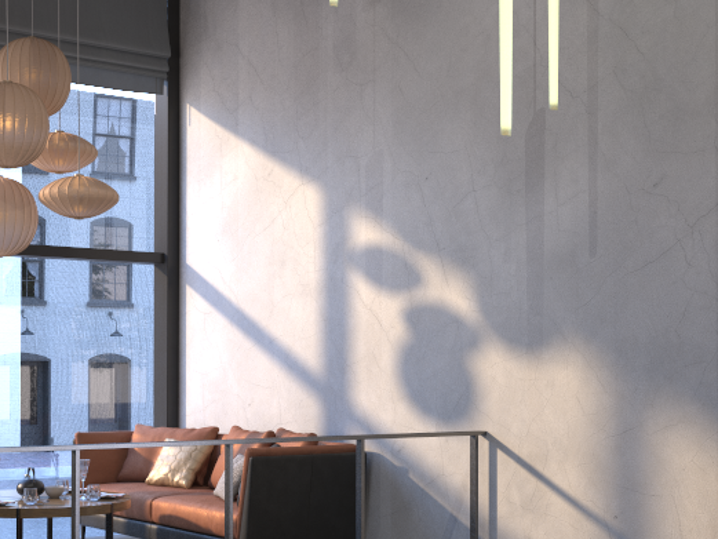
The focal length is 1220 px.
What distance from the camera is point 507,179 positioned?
21.1 feet

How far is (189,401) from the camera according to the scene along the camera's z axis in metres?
8.75

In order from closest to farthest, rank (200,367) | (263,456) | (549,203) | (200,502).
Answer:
1. (549,203)
2. (263,456)
3. (200,502)
4. (200,367)

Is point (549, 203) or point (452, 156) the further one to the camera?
point (452, 156)

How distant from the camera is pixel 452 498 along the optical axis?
6604 millimetres

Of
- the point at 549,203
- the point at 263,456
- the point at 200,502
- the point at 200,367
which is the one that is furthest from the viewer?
the point at 200,367

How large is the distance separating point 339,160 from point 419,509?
218cm

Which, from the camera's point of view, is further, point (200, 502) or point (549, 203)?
point (200, 502)

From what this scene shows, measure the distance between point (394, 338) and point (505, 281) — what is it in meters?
0.90

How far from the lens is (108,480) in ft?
27.1

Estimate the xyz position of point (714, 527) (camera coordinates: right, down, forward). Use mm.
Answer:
(1526, 1114, 5357)

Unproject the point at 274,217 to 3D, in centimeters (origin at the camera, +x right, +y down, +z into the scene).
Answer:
(-55, -34, 804)

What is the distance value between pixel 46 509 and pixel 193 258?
283cm

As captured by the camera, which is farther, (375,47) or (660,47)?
(375,47)

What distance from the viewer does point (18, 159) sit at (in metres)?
6.67

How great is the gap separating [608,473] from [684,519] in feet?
1.47

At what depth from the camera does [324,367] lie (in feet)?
24.7

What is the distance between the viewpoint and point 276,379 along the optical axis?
7.93 metres

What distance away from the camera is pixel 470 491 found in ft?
21.0

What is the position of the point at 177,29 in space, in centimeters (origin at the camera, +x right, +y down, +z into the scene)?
(-135, -177, 909)

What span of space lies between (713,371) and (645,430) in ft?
1.45

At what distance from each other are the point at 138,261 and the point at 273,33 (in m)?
1.92

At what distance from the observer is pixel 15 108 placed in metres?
6.57
